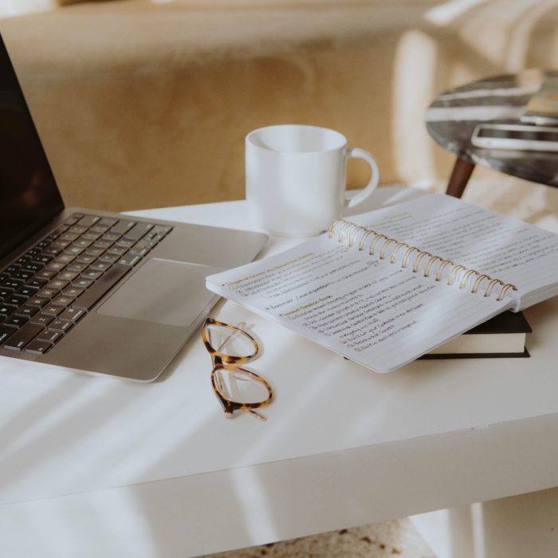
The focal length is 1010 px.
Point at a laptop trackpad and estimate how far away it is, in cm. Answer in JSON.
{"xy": [163, 292], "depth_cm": 82.7}
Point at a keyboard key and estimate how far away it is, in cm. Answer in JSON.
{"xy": [101, 286], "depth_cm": 83.1}
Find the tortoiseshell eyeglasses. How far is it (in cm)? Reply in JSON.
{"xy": [229, 369], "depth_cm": 75.3}
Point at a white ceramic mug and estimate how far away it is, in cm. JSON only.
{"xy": [300, 178], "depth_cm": 91.0}
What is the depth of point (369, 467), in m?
0.70
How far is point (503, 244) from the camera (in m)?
0.85
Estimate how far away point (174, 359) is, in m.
0.77
